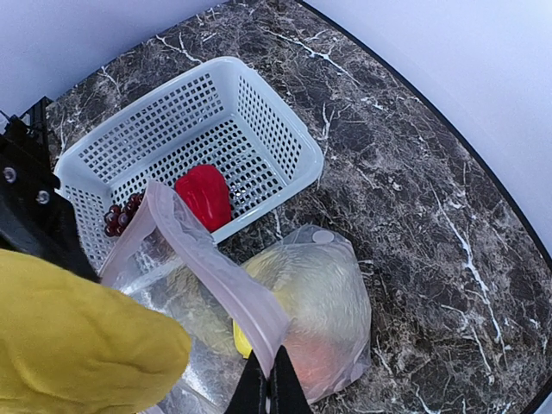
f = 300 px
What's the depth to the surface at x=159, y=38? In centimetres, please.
roughly 62.8 cm
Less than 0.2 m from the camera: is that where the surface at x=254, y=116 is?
no
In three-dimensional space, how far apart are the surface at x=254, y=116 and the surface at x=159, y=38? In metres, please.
roughly 0.429 m
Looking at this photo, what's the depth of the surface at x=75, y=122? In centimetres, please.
roughly 55.7 cm
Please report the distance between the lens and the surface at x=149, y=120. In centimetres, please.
roughly 42.9 cm
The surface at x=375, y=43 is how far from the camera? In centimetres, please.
roughly 53.7 cm
